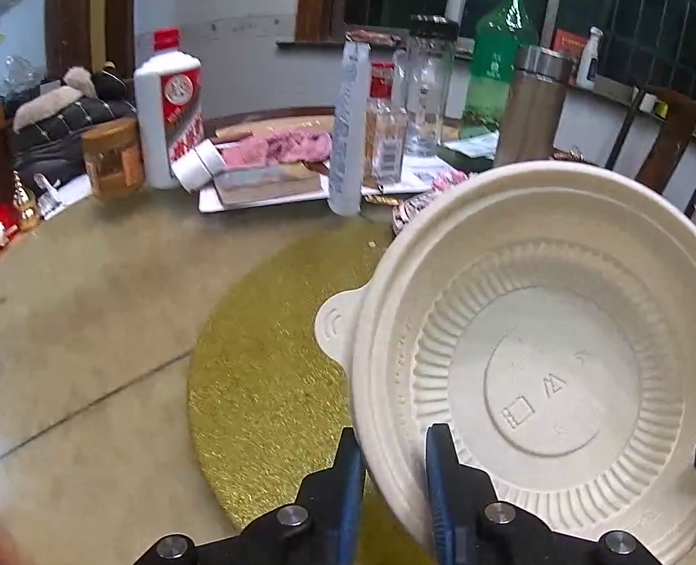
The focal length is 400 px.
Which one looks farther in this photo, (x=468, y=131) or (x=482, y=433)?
(x=468, y=131)

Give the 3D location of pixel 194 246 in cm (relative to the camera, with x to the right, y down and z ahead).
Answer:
(-14.9, -3.7, 36.7)

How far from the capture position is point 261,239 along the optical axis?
37.7cm

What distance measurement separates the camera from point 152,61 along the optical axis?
0.35 meters

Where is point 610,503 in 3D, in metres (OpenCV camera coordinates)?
(0.096, 0.080, 0.107)

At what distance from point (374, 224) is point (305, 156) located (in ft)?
0.52

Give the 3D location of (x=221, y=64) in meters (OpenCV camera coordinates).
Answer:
(-0.565, -0.953, 1.486)

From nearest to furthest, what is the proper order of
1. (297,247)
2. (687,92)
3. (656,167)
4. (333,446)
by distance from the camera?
(333,446) < (297,247) < (656,167) < (687,92)

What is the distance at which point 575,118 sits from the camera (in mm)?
1270

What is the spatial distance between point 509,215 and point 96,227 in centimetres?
44.7

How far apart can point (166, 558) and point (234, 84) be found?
179.0 centimetres

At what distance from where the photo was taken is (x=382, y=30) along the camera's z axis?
1.40m

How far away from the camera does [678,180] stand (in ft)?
3.80

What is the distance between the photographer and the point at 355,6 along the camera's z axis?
54.25 inches

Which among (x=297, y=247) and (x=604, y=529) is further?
(x=297, y=247)

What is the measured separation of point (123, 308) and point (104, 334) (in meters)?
0.03

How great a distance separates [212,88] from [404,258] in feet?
5.84

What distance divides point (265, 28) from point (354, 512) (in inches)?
68.18

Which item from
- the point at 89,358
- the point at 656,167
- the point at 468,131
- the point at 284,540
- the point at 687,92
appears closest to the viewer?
the point at 284,540

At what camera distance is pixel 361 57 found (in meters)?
0.29

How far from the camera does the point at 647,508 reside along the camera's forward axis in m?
0.10

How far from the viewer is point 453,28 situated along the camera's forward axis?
1.422 feet
